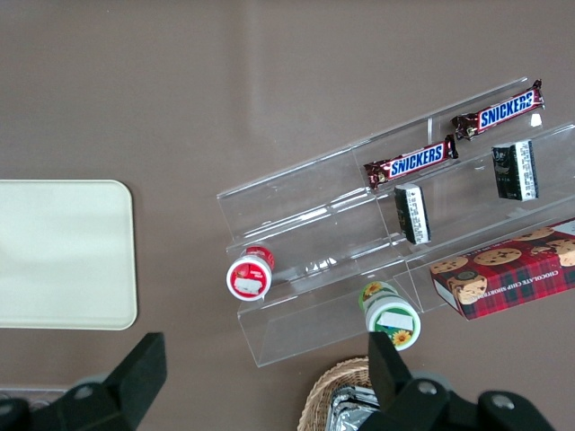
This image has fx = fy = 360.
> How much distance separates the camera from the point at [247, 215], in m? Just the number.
0.585
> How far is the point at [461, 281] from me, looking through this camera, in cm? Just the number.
37.8
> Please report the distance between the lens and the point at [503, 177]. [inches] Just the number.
17.7
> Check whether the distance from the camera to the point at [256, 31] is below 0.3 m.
no
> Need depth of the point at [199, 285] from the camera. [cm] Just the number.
60.4
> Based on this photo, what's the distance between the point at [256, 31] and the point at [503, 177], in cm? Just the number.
41.0
